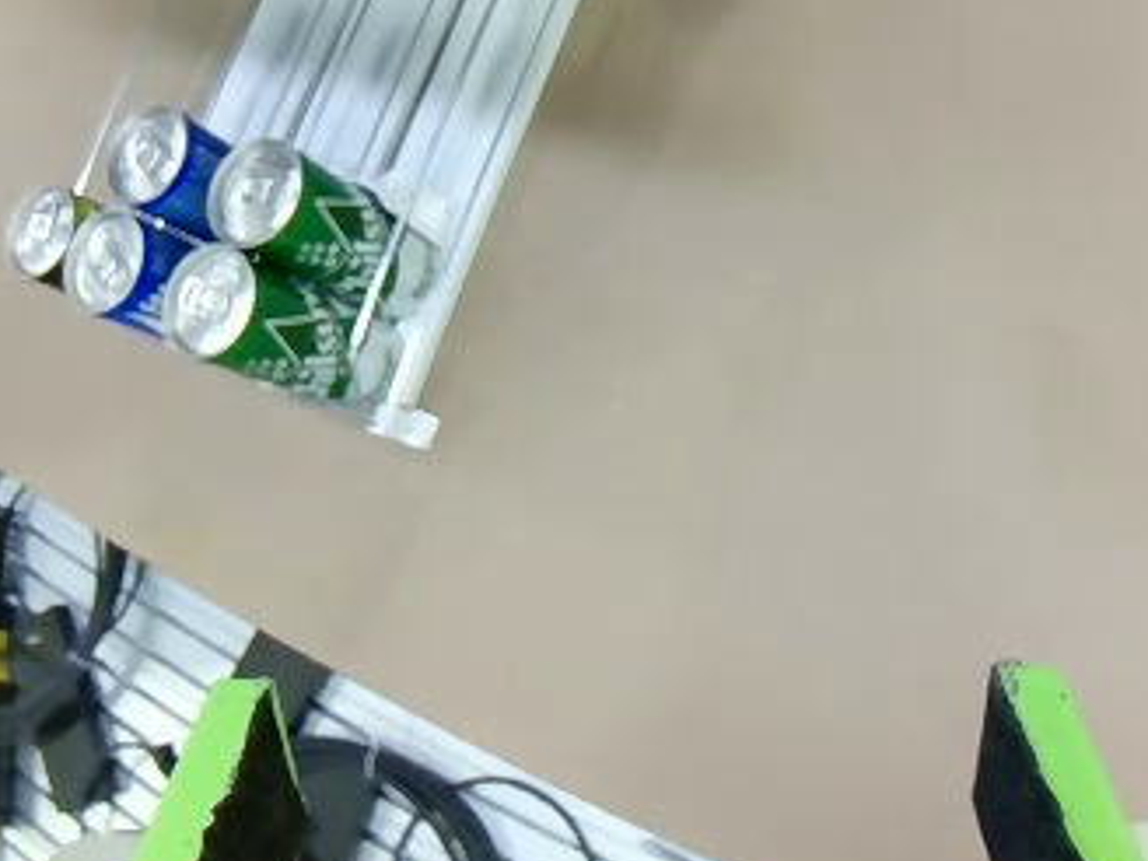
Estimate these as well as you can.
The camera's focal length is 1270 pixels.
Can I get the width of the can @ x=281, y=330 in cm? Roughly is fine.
5 cm
